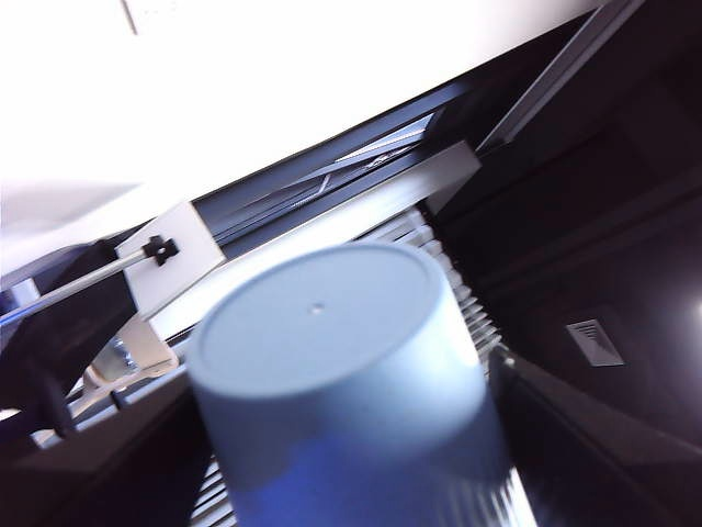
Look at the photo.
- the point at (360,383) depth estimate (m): 0.087
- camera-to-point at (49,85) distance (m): 0.806
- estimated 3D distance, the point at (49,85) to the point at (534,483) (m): 0.942
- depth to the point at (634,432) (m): 0.087
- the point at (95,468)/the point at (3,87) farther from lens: point at (3,87)
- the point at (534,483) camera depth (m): 0.107
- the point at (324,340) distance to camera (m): 0.095
